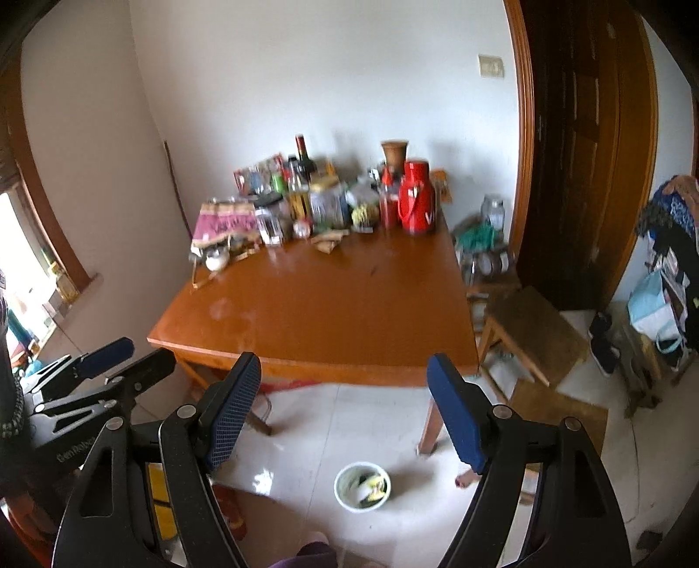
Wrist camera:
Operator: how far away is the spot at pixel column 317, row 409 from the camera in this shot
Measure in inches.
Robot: approximately 43 inches
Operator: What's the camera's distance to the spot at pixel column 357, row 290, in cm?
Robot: approximately 57 centimetres
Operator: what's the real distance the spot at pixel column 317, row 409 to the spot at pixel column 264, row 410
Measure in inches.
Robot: approximately 10 inches
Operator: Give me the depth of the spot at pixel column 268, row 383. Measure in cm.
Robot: approximately 114 centimetres
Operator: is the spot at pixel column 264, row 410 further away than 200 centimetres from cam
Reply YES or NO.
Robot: NO
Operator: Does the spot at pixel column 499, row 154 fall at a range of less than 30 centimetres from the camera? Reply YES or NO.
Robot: NO
